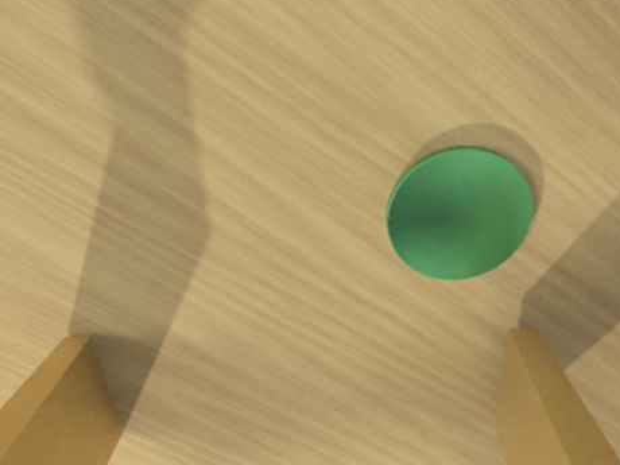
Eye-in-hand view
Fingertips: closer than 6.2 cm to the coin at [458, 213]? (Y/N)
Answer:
Y.
